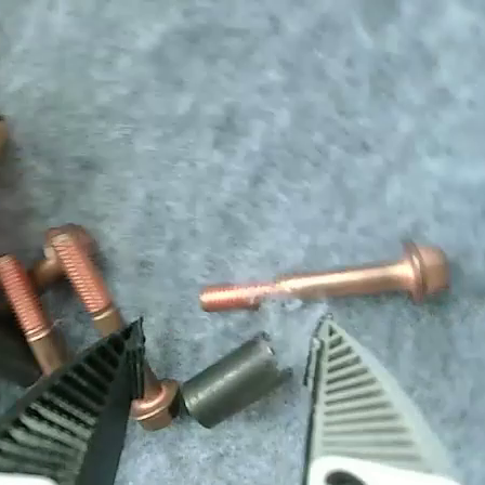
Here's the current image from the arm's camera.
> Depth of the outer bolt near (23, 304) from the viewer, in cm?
16.5 centimetres
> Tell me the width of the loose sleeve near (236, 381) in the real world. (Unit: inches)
0.7 inches
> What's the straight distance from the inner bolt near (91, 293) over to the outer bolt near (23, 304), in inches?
1.0 inches
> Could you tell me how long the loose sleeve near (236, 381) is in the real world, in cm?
3.5 centimetres
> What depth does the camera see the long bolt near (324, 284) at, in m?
0.158 metres
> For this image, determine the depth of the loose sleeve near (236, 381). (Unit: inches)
6.2 inches
